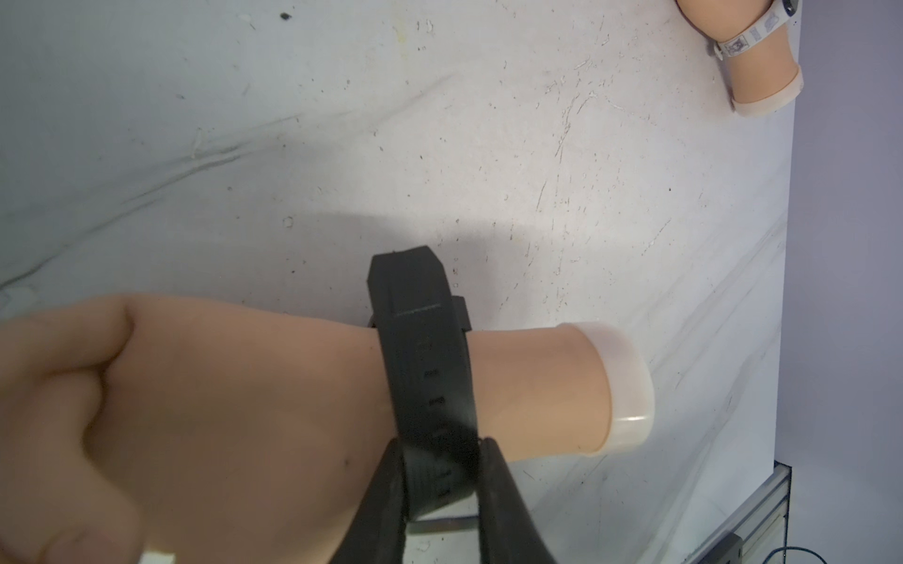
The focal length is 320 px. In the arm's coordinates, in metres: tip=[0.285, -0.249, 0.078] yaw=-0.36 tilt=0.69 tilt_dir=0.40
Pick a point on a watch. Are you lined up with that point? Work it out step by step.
Watch: at (735, 45)
Where the gripper would land if lowered vertically: (444, 457)
Offset right in the picture ~ 0.317 m
Offset up in the picture ~ 0.239 m
Picture right, in the arm's axes = (cos(yaw), sin(yaw)) = (cos(-0.36), sin(-0.36)) = (0.936, -0.352)
Picture up, in the arm's axes = (-sin(yaw), cos(yaw)) = (0.352, 0.936)
Move = offset right * picture right + offset up * picture up = 0.317 * (0.936, -0.352) + 0.239 * (0.352, 0.936) = (0.381, 0.112) m
New position = tip + move = (0.285, -0.249) + (0.381, 0.112) = (0.666, -0.137) m
Distance to move = sqrt(0.381**2 + 0.112**2) = 0.397 m
Lined up (within 0.02 m)? 0.397 >= 0.02, so no
